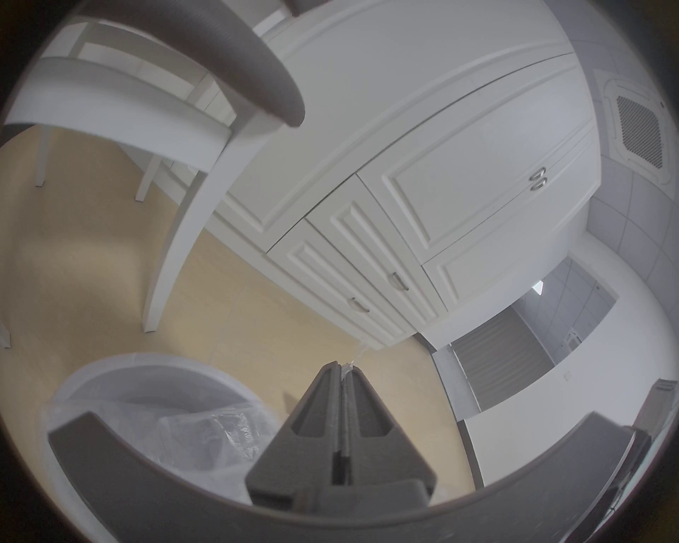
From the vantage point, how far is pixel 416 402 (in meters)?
0.999

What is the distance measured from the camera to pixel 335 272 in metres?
0.629

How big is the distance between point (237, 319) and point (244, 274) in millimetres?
167

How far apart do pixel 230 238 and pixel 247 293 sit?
7.31 inches

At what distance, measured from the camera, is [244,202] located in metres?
0.462

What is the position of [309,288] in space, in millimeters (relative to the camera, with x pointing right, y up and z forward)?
(-111, -60, 670)

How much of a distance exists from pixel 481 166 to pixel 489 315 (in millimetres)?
2231

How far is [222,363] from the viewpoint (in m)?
0.340

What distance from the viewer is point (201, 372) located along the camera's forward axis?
12.6 cm

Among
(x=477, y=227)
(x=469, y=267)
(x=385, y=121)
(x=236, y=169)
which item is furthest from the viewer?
(x=469, y=267)

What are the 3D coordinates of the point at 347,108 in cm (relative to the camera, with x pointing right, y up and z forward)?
(1.8, 38.6, 34.2)

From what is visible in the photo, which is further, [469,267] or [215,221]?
[469,267]

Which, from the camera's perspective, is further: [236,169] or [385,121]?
[385,121]

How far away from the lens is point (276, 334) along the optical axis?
52.0cm

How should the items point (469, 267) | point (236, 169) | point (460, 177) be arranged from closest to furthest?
point (236, 169) → point (460, 177) → point (469, 267)

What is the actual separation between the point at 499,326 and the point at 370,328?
21.590 ft

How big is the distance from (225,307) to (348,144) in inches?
20.48

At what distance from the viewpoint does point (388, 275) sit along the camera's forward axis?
0.643 m

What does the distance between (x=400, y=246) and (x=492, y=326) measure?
268.18 inches

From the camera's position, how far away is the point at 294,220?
0.507 metres

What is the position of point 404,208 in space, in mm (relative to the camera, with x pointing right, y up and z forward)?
(191, 188, 505)

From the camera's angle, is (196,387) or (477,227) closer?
(196,387)

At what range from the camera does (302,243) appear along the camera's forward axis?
55.3 centimetres
